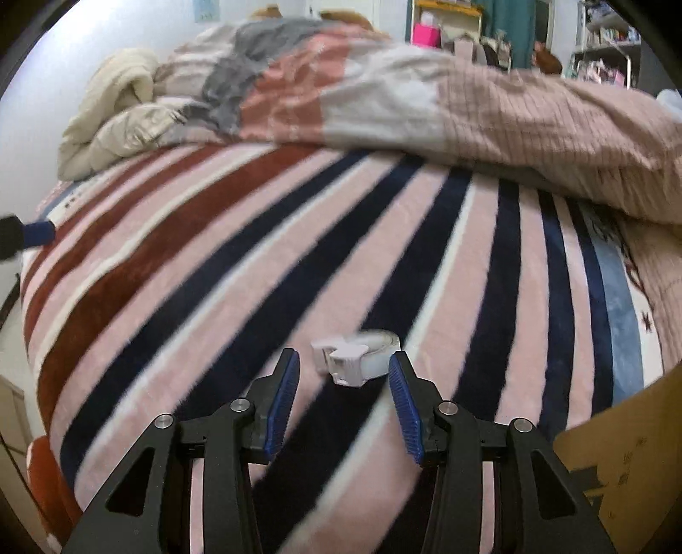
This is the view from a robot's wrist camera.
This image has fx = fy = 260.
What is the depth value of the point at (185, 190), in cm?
27.2 cm

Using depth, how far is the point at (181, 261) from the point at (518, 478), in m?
0.253 m

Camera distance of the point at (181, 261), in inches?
7.8 in

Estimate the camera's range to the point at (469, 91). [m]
0.233 m

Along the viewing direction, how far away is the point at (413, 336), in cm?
16.1 cm

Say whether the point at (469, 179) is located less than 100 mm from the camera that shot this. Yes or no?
No

